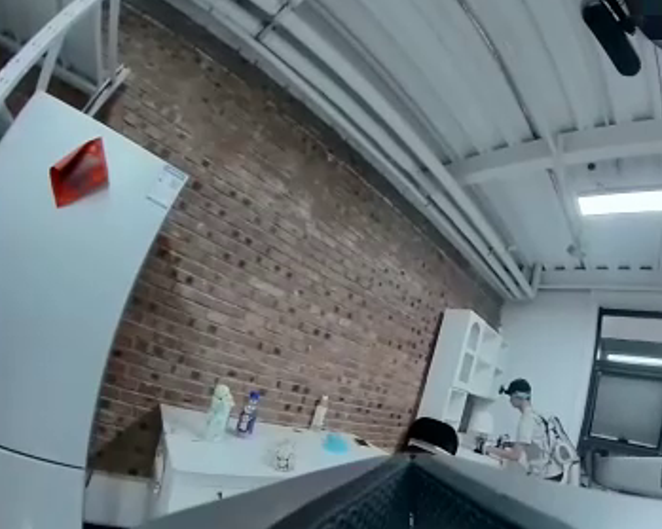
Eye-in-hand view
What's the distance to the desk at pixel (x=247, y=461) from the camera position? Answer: 87.2 cm
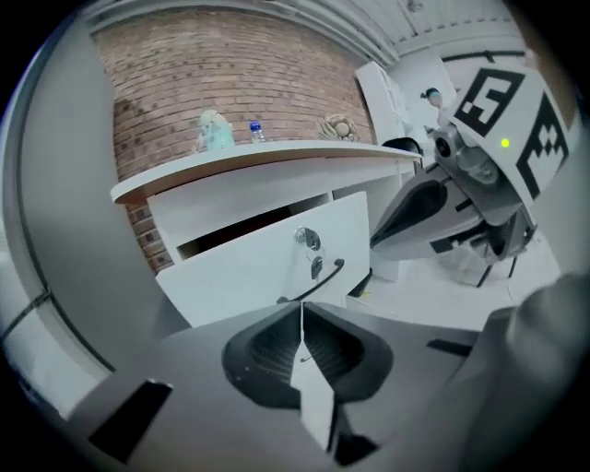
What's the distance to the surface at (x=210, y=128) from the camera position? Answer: 27.9 cm
